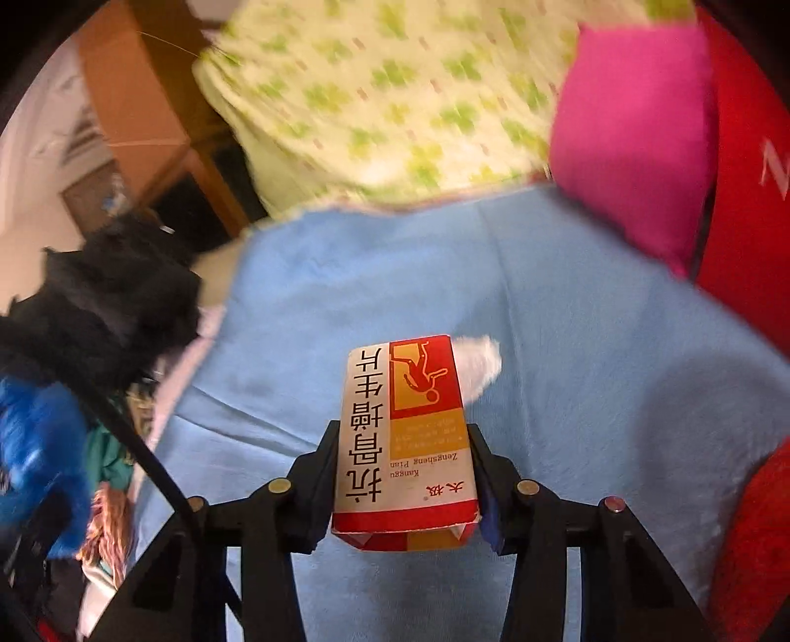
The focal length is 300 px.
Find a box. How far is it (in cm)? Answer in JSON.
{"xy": [404, 489], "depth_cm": 8.5}
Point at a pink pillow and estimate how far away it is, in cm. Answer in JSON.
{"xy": [632, 181], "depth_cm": 22.8}
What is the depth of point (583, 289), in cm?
26.2
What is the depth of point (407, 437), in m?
0.10
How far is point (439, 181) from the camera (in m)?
0.61
